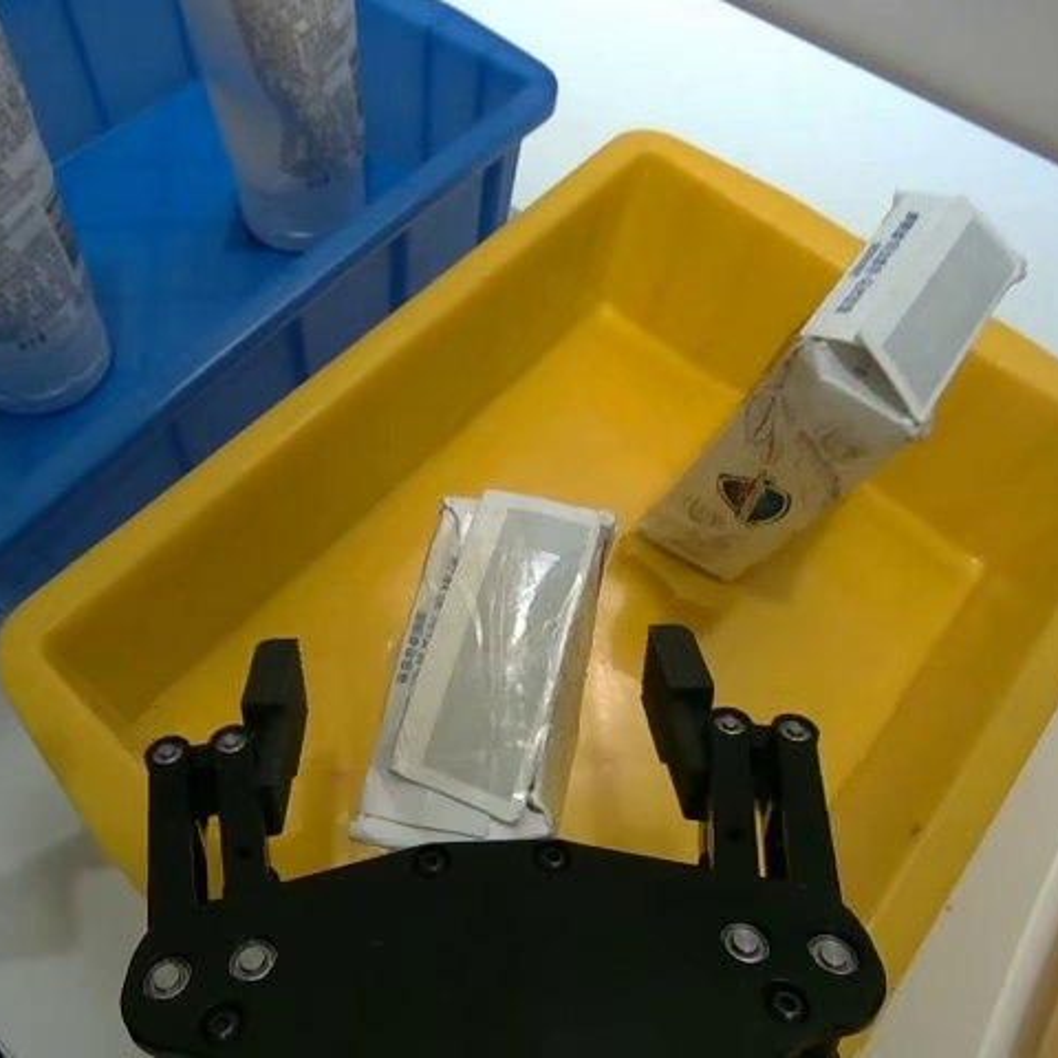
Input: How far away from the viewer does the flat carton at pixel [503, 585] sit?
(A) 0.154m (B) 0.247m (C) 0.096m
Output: (A)
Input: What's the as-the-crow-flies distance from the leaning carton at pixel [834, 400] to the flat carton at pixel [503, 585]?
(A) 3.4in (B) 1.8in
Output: (A)
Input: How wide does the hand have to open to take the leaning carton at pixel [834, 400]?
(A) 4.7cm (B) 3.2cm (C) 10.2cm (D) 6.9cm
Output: (B)
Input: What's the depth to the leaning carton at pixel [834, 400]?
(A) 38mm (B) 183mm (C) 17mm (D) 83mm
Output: (B)
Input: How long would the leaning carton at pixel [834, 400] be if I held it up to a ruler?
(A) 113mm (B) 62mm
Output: (A)
